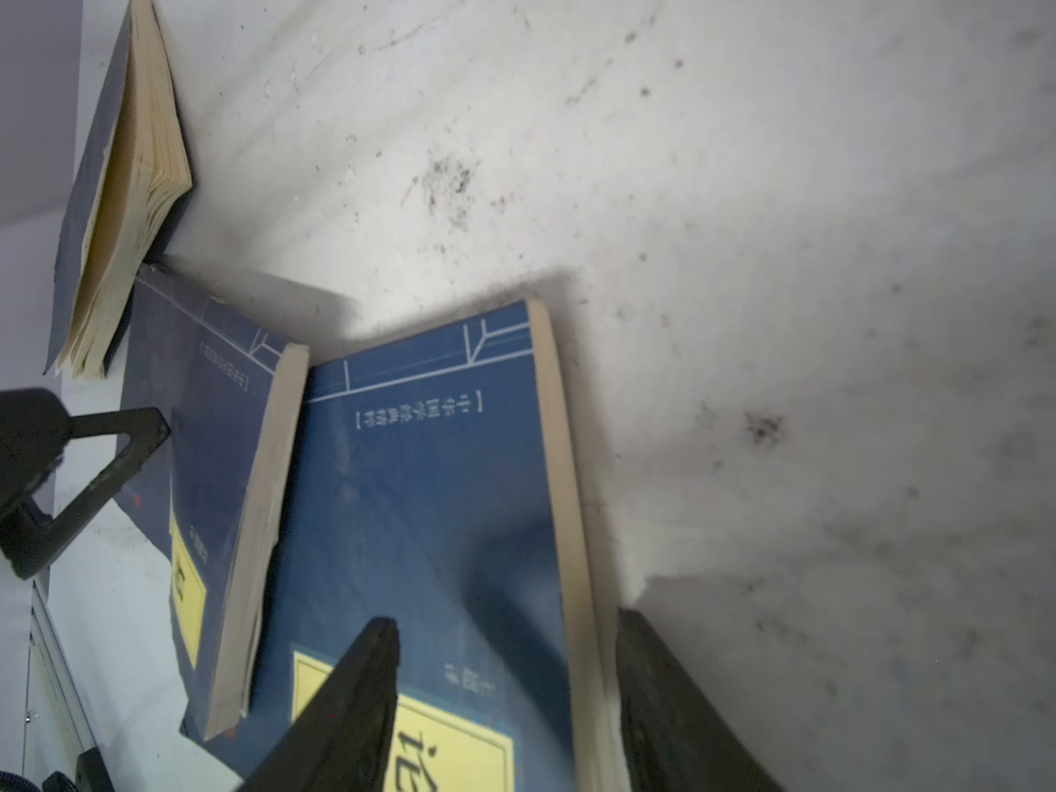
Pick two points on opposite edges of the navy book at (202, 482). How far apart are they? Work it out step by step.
True span ~ 13.4 cm
Edges: (180, 671), (224, 303)
Span in the image = sqrt((224 - 180)**2 + (671 - 303)**2) = 371 px
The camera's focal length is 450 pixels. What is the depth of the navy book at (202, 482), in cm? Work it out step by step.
Depth = focal length * true span / span in the image = 450 * 13.4 / 371 = 16.3 cm
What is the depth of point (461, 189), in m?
0.123
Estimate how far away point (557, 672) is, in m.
0.091
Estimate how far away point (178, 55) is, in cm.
23.1
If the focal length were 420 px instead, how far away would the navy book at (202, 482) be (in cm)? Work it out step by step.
Depth = focal length * true span / span in the image = 420 * 13.4 / 371 = 15.2 cm
